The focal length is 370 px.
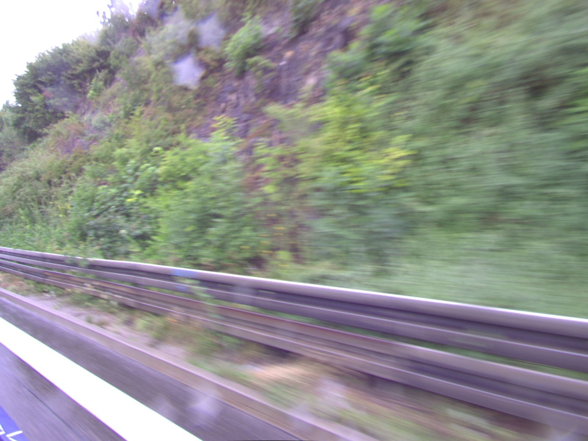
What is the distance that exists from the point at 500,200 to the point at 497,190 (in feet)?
0.56

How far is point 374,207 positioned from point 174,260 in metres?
3.85

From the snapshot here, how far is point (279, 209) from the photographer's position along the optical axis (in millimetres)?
7347

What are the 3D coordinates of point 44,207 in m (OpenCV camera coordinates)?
(-10.72, -0.55, 15.25)

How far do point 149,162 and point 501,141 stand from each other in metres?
9.96

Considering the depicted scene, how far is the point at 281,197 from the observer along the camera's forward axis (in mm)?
7186

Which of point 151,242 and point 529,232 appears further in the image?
point 151,242

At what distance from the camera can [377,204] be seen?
19.2 feet

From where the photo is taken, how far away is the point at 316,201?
6534 millimetres

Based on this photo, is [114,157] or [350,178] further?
[114,157]

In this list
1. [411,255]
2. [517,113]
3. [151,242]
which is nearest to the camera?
[411,255]

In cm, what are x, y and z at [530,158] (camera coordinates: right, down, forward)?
(295, -76, 475)

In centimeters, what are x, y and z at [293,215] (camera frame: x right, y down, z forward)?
(-1, -9, 701)

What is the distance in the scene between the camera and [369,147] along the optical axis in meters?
6.54

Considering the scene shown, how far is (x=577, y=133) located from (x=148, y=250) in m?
7.39

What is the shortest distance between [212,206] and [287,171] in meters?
1.68

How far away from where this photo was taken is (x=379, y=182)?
513 centimetres

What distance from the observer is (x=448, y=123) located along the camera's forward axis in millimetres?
5714

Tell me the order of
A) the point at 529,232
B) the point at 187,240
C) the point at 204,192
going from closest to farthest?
the point at 529,232 < the point at 187,240 < the point at 204,192

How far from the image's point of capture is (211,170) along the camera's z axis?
849 centimetres

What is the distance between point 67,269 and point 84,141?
12630 mm

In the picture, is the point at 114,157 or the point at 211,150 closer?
the point at 211,150

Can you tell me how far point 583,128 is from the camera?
4.45 meters
